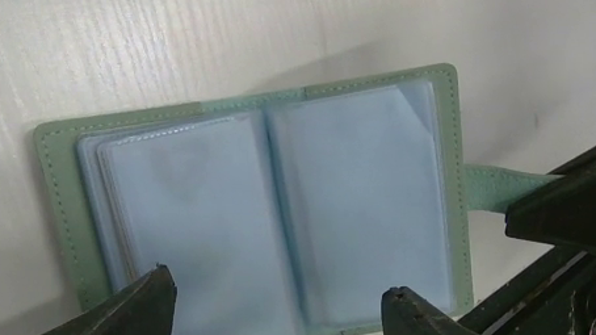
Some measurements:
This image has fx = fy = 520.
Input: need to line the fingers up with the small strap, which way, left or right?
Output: My answer: right.
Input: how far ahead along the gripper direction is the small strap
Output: Roughly 6.9 centimeters.
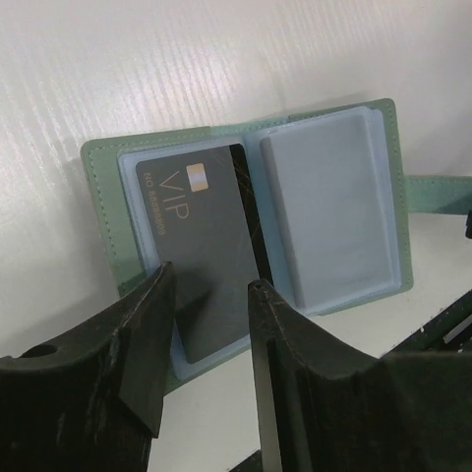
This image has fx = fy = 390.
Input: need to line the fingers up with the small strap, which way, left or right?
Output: My answer: right.
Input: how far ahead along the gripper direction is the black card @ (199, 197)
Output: Roughly 3.7 centimeters.
